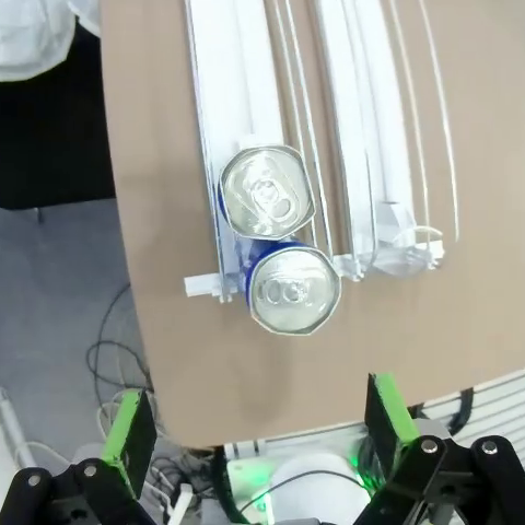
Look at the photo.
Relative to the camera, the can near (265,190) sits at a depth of 197 millimetres.
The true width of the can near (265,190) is 49 millimetres.
